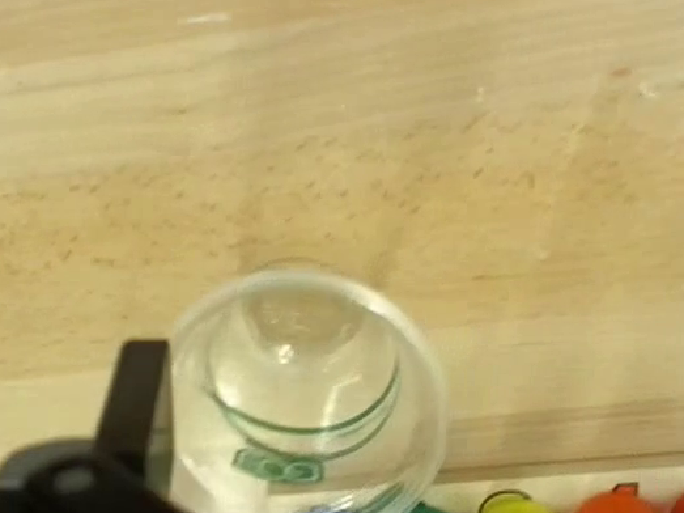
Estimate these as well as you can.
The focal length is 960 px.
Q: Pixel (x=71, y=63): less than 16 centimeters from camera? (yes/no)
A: No.
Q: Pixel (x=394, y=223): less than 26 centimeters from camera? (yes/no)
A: No.
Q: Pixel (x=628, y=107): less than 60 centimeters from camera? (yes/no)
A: Yes.
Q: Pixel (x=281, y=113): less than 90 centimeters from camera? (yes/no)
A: Yes.
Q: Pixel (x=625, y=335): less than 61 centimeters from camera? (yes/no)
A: Yes.
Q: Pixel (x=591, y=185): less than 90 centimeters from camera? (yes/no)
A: Yes.
